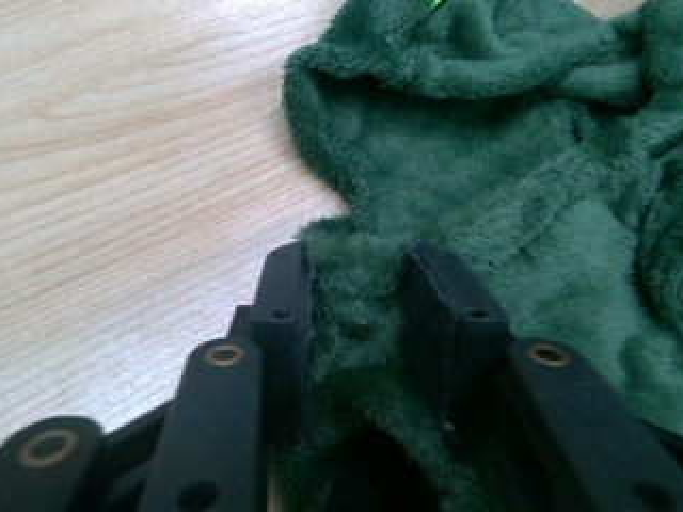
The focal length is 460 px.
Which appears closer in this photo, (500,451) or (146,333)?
(500,451)

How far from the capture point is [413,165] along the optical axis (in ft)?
0.42

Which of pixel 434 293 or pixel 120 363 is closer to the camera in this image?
pixel 434 293

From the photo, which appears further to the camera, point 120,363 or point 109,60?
point 109,60

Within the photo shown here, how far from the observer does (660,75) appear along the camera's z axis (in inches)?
4.90

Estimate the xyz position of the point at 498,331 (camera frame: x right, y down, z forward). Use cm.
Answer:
(2.3, 1.1, 7.0)

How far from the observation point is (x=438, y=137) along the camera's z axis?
0.13m

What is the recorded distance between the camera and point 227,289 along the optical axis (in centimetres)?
11.1

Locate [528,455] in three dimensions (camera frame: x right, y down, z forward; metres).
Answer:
(0.024, 0.026, 0.062)

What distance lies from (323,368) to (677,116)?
107mm

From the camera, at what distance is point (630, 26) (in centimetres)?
13.7

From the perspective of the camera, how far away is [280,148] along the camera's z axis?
128 mm

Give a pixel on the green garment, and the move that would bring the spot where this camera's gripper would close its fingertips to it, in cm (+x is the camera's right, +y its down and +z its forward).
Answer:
[498, 150], offset (4.2, -3.7, 2.0)

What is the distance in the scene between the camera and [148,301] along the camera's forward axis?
0.349 feet

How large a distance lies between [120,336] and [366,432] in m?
0.06

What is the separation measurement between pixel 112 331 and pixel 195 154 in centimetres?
5.1

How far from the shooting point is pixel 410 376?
85 millimetres
